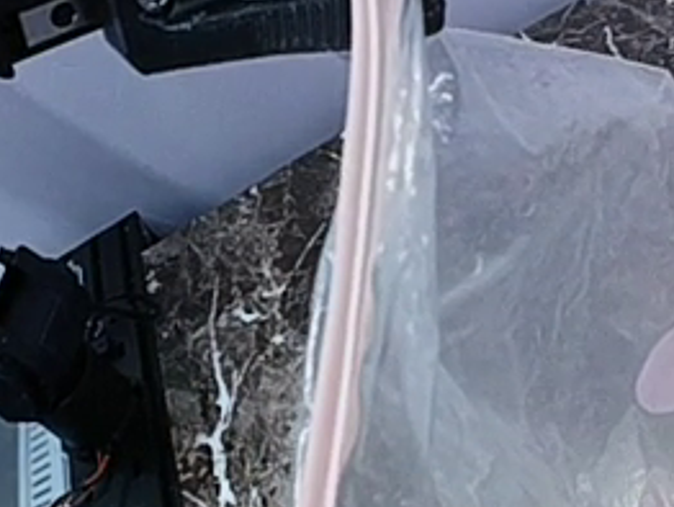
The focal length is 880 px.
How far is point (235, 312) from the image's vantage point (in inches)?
23.96

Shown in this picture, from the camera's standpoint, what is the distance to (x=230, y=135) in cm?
71.6

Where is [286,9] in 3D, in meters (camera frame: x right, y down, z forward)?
(-0.008, -0.042, 0.148)

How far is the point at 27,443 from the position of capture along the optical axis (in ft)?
2.024

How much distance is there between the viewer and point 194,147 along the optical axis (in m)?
0.713

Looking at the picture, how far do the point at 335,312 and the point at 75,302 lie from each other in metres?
0.437

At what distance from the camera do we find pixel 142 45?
17.2 centimetres

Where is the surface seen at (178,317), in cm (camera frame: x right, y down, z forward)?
(-11.5, 4.7, 63.5)

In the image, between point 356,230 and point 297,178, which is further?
point 297,178

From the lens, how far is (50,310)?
49.0 centimetres

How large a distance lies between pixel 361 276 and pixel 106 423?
48.8cm

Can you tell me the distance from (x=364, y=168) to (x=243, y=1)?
0.074 m

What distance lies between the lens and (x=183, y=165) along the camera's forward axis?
2.366ft

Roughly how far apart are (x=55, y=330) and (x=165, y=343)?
14.0 centimetres

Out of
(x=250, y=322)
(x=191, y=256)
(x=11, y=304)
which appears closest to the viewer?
(x=11, y=304)

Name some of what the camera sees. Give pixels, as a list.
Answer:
- pink zipper [358,186]

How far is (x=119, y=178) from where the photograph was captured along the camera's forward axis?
2.332 feet

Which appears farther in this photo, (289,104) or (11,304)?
(289,104)
